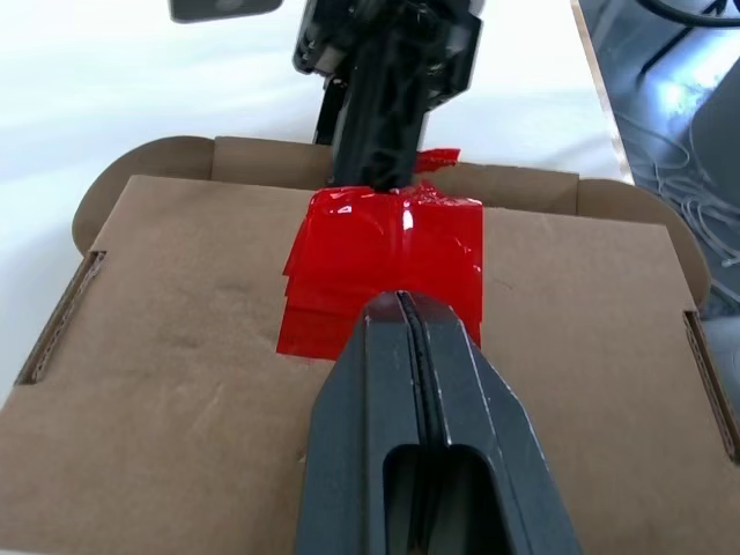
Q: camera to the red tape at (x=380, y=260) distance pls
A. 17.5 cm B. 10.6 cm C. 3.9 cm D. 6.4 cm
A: B
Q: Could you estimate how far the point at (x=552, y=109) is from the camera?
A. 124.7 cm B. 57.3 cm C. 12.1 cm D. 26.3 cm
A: D
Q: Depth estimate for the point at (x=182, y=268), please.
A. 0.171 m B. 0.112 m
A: B
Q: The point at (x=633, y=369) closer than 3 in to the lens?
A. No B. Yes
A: A
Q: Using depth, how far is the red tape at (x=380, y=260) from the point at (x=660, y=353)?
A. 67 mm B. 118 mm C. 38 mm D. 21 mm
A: A
